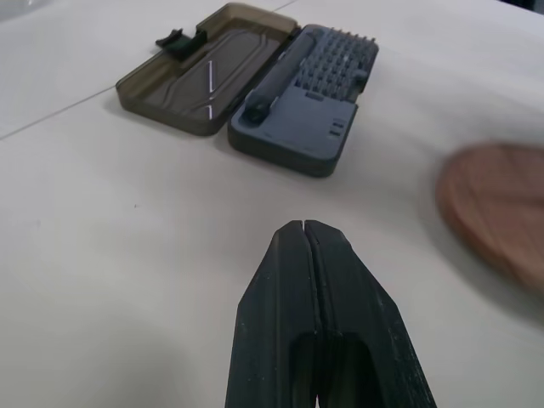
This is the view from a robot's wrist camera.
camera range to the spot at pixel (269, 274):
7.0 cm
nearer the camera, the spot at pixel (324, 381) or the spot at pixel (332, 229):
the spot at pixel (324, 381)
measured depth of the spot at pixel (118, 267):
16.5 cm
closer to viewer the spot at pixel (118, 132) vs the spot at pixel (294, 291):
the spot at pixel (294, 291)
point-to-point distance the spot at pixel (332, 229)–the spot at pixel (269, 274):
2.4 cm
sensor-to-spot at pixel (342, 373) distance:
6.1 cm
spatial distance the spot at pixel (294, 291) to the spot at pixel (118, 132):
21.3 cm
